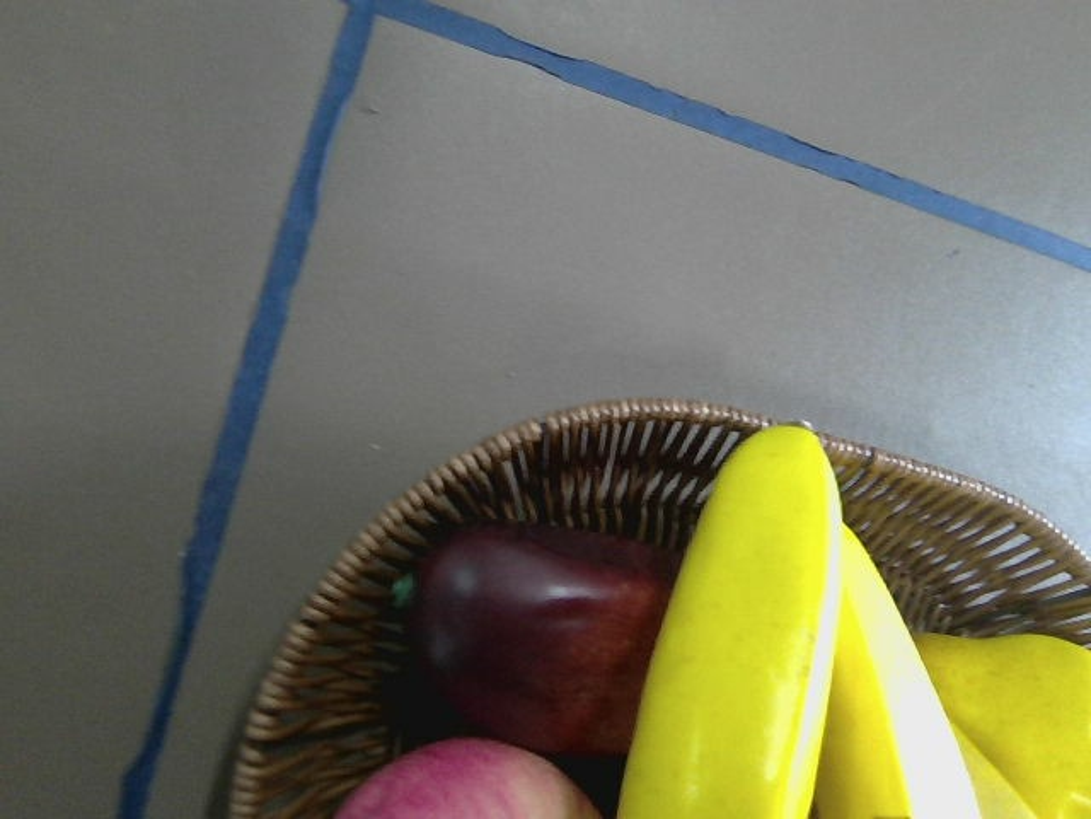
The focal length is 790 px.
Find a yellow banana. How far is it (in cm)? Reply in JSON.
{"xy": [737, 686], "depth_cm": 16.6}
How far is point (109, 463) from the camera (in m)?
0.238
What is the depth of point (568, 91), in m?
0.276
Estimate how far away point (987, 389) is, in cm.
31.5
